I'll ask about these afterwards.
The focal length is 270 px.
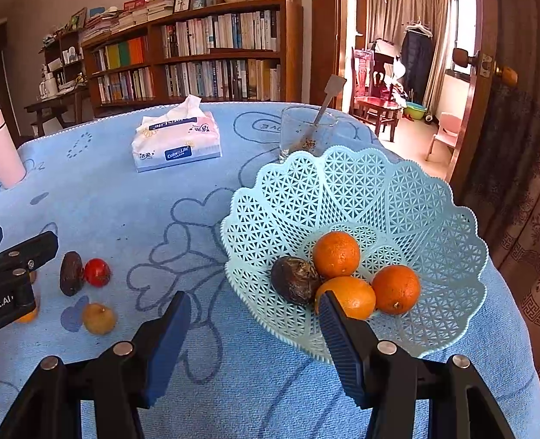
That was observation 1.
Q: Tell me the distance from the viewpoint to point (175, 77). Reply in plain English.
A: Estimated at 134.5 cm.
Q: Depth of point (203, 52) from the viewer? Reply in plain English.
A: About 119.0 cm from the camera.
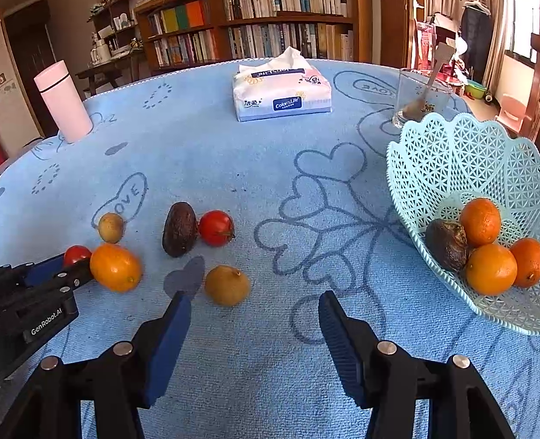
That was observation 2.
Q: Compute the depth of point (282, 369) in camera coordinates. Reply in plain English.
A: The camera is 13.5 cm from point (282, 369).
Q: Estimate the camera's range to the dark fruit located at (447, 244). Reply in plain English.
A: The dark fruit located at (447, 244) sits about 15.4 cm away.
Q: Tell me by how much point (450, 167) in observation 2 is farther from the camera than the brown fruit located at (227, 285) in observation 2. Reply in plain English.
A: Roughly 6.0 cm farther from the camera.
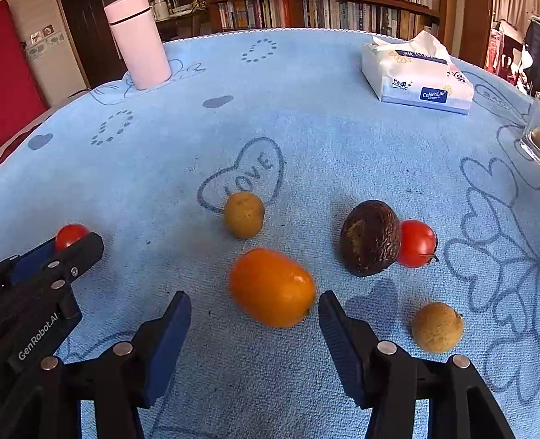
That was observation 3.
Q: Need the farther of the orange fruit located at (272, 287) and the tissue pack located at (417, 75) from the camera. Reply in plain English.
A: The tissue pack is further away.
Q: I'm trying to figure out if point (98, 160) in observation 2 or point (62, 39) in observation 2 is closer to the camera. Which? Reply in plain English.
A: The nearer one is point (98, 160) in observation 2.
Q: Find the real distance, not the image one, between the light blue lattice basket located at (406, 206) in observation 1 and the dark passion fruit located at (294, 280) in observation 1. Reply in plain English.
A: Around 14.4 cm, point to point.
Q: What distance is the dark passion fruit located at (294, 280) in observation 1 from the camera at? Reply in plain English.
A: That's 18.7 cm.
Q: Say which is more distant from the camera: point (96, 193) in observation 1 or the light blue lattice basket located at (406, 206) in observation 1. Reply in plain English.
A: Point (96, 193) in observation 1 is further away.
